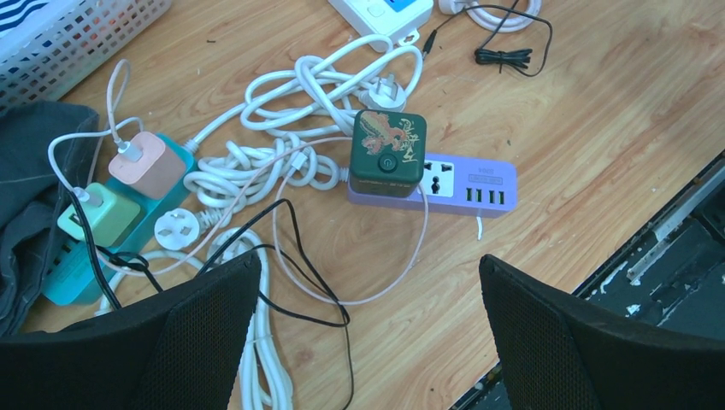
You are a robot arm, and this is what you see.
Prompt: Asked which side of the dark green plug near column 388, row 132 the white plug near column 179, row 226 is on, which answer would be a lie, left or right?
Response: Right.

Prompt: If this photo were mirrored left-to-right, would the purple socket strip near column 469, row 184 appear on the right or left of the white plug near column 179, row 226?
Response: Left.

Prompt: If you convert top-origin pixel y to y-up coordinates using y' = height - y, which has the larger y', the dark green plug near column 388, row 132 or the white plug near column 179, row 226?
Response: The dark green plug.

